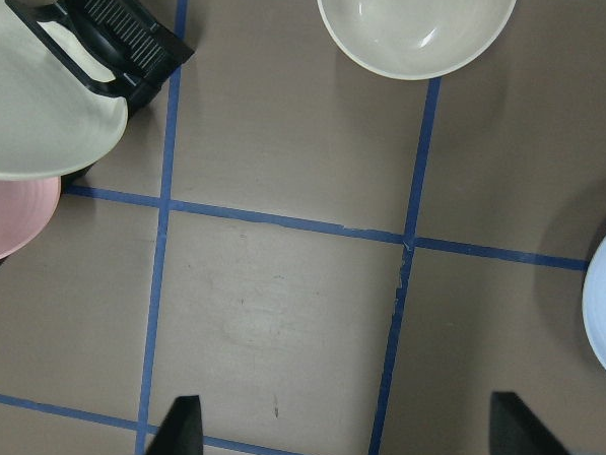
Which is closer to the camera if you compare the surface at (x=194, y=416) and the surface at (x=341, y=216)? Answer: the surface at (x=194, y=416)
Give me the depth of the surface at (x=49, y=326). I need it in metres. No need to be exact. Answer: approximately 0.49 metres
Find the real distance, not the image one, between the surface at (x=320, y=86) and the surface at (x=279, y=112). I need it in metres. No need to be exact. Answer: approximately 0.04 metres
